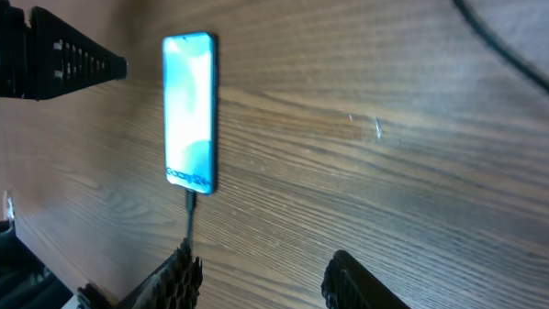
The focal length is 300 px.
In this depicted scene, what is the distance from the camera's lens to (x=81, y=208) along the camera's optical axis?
0.502 m

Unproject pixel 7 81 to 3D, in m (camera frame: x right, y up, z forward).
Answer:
(-0.181, 0.050, 0.198)

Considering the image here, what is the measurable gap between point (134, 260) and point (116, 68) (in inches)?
11.09

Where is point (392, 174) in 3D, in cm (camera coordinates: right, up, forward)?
(8.1, -1.4, 20.6)

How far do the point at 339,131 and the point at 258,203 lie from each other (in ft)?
0.338

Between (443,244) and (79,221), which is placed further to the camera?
(79,221)

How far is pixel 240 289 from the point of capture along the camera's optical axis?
12.05 inches

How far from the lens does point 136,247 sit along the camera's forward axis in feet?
1.352

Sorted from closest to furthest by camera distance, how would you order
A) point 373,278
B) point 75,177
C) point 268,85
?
point 373,278 < point 268,85 < point 75,177

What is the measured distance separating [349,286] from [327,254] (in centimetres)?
17.3

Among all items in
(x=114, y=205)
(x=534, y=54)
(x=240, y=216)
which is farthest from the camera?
(x=114, y=205)

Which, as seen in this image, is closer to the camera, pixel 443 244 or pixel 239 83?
pixel 443 244

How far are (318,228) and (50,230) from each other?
2.039ft

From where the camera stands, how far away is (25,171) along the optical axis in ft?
2.111

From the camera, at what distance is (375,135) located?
0.208 meters

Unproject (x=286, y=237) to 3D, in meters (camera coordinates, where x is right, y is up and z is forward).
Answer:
(0.011, -0.074, 0.264)

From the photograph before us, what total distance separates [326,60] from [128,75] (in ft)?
0.867

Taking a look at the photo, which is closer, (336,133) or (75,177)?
(336,133)

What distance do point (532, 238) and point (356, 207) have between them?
10.0cm

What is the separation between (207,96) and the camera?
0.930 feet

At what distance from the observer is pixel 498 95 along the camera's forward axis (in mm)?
168

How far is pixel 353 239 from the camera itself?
228mm

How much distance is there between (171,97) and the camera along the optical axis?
315 mm
